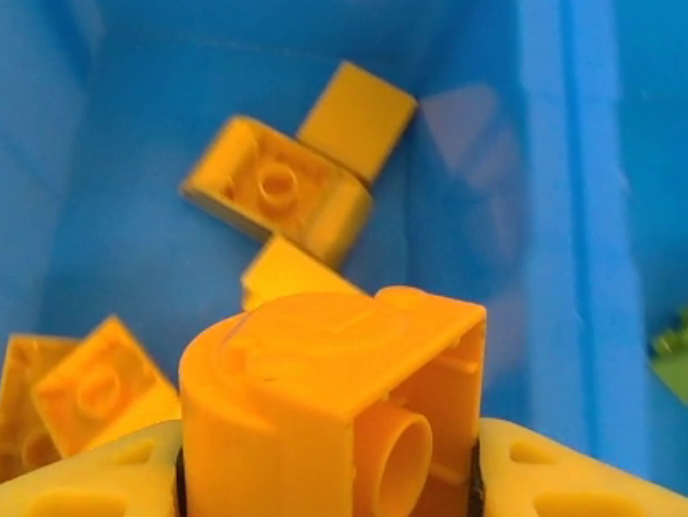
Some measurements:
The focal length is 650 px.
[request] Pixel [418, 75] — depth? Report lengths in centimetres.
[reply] 24.6 cm
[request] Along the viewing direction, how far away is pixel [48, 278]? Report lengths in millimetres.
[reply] 221 mm
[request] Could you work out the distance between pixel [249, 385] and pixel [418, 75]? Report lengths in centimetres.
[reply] 20.4 cm
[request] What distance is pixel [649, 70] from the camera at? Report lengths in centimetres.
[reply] 25.1 cm
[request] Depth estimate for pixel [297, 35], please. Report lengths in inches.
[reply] 9.7 in
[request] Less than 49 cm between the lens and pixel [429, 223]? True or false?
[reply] true
